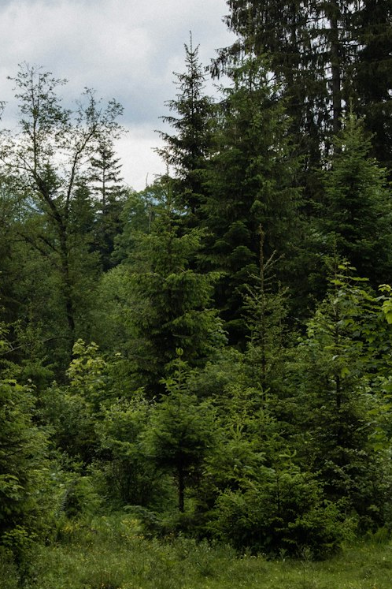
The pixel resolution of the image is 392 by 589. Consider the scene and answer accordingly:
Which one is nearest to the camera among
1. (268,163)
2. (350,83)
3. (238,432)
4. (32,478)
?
(32,478)

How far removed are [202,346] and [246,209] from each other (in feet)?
22.1

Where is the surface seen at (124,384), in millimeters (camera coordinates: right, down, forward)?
(-1820, 2243, 18394)

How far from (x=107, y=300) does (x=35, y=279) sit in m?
3.56

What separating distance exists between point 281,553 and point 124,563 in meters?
2.60

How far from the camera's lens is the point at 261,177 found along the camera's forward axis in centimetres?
2286

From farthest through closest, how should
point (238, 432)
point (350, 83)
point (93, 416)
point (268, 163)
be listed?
1. point (350, 83)
2. point (268, 163)
3. point (93, 416)
4. point (238, 432)

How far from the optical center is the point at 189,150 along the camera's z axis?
26.5m

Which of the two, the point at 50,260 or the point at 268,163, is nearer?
the point at 268,163

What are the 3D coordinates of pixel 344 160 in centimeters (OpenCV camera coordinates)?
(452, -413, 2247)

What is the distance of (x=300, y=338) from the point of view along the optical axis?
17.2 metres

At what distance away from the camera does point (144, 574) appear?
35.9 ft

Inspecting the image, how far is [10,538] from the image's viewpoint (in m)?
11.0

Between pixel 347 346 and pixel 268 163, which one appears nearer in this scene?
pixel 347 346

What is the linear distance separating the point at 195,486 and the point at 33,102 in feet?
69.1

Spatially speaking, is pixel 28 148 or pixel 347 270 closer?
pixel 347 270

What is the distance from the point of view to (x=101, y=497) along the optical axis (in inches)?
605

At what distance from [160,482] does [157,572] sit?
4.71m

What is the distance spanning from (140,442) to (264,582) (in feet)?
14.5

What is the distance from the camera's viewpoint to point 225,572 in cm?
1132

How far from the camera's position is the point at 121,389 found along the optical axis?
18.5 metres

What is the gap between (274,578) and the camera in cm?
1108

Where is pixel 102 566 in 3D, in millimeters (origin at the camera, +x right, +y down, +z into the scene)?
(-1417, 4032, 11087)
